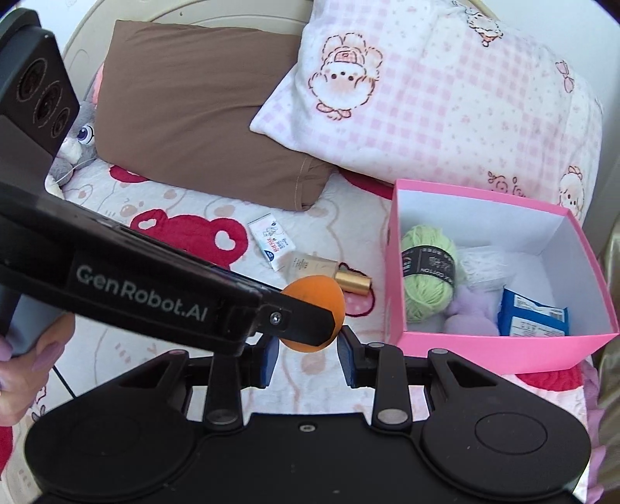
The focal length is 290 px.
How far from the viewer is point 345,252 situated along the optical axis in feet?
1.308

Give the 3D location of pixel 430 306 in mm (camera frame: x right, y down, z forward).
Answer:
(129, 40, 278)

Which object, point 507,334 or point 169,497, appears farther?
point 507,334

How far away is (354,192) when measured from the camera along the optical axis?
1.524ft

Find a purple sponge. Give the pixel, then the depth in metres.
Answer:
(471, 318), 0.286 metres

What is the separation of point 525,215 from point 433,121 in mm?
197

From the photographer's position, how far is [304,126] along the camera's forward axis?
15.23 inches

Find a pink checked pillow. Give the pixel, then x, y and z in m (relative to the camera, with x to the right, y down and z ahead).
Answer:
(445,100), at (0.217, -0.260, 0.356)

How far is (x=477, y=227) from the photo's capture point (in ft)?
1.166

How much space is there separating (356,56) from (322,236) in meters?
0.277

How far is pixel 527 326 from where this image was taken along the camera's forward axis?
0.921 ft

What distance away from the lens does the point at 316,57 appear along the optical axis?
0.343m

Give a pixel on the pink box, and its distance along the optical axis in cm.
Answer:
(503,351), 21.6 cm

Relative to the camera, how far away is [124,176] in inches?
21.83

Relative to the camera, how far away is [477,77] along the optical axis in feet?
1.071

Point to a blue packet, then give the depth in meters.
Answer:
(533, 316), 0.283 meters

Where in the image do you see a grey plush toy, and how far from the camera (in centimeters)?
[75, 143], 52.7 centimeters

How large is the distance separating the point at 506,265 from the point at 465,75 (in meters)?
0.303

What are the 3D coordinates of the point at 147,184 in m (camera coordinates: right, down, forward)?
(-0.334, -0.176, 0.527)

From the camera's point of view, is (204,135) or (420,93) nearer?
(420,93)

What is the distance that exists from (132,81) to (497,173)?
733mm

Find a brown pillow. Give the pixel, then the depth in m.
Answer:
(201, 128), 0.444 m

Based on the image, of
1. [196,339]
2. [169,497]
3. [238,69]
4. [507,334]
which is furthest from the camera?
[238,69]
